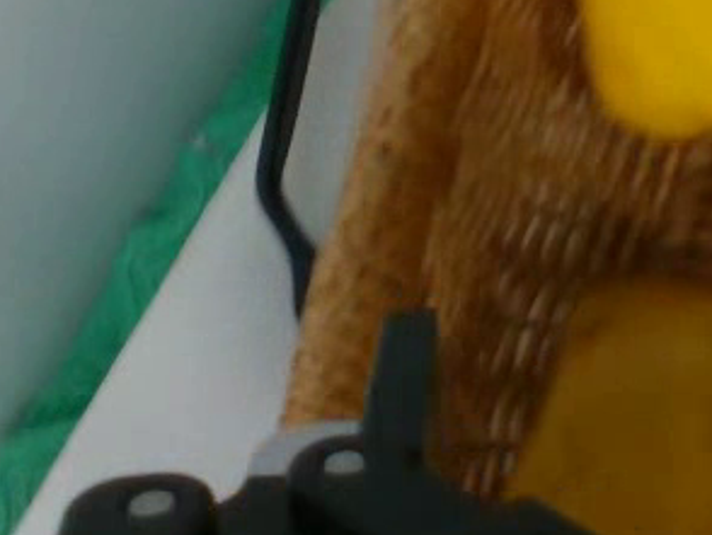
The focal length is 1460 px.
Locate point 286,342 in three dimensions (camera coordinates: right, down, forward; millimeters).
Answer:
(-17, 18, 367)

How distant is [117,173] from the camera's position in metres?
0.631

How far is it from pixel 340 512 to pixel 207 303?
0.249 m

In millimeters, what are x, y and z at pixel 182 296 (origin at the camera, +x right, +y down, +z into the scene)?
(-43, 7, 379)

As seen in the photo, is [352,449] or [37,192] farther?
[37,192]

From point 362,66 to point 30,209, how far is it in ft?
0.884

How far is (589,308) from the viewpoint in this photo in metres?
0.282

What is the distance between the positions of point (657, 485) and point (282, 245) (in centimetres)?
13.9

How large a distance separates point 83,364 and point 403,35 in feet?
1.435

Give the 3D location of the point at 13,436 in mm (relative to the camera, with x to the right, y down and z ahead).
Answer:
(-151, 75, 683)

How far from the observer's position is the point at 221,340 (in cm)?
37.4

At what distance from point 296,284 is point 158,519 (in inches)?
9.07

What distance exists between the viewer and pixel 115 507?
0.135 metres

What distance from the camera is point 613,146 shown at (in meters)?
0.299

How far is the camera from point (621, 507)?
0.257 metres

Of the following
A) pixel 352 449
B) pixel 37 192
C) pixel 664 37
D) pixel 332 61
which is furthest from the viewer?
pixel 37 192

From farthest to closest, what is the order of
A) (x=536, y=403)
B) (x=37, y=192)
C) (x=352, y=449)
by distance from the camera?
(x=37, y=192), (x=536, y=403), (x=352, y=449)

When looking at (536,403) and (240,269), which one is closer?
(536,403)

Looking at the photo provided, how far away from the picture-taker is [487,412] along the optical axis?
299 millimetres

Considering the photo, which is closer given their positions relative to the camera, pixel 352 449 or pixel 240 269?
pixel 352 449

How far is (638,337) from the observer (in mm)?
269

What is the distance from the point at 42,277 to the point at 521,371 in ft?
1.222

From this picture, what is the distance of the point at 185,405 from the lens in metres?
0.375
